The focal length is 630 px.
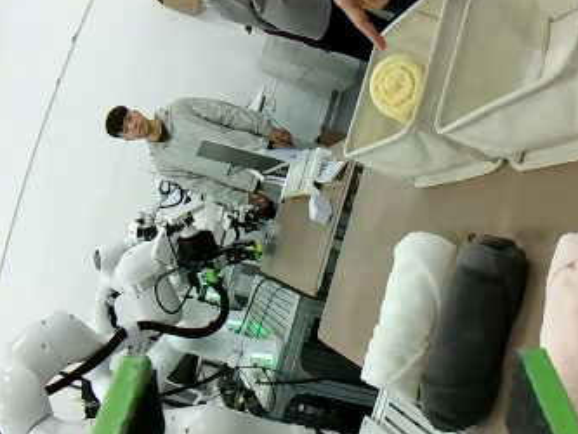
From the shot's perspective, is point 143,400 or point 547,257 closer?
point 143,400

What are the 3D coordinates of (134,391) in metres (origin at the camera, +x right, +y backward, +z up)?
(-0.034, -0.132, -0.038)

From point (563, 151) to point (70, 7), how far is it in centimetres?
454.5

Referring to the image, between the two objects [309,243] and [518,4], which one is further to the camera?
[309,243]

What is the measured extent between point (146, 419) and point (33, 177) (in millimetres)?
4670

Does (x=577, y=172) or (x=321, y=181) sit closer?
(x=577, y=172)

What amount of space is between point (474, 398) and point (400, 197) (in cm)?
52.4

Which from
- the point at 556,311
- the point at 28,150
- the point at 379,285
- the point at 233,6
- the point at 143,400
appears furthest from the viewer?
the point at 28,150

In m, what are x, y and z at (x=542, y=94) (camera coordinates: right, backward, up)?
(0.214, -0.500, 0.104)

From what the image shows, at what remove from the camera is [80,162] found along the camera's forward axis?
4504mm

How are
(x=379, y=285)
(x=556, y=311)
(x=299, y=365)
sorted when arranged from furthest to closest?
1. (x=299, y=365)
2. (x=379, y=285)
3. (x=556, y=311)

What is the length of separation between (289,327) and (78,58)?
3.193 metres

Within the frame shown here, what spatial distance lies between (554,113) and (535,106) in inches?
0.73

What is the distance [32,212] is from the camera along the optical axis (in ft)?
14.490

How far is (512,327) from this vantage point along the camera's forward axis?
63.6 centimetres

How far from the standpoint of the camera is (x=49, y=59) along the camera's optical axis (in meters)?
4.408

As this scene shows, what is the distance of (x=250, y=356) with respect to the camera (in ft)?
7.055

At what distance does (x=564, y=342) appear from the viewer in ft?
1.469

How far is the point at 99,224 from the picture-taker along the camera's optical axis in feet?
14.962

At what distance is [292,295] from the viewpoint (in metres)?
2.281

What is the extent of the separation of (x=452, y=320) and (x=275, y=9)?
10.385 feet

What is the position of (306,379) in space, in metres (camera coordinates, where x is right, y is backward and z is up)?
(0.053, -2.065, -0.542)

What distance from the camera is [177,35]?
15.199 ft
